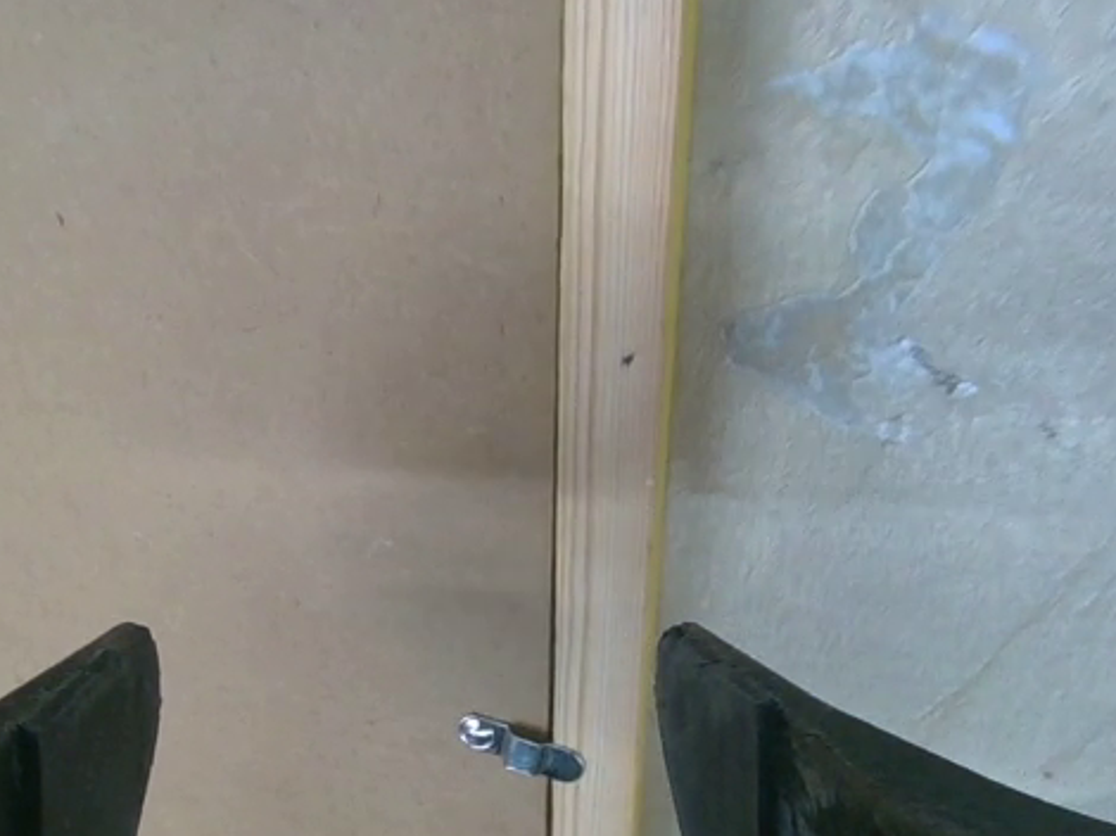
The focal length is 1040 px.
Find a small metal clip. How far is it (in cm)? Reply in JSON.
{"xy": [535, 758], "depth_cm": 18.6}
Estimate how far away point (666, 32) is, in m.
0.127
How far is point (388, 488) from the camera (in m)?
0.177
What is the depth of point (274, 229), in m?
0.162
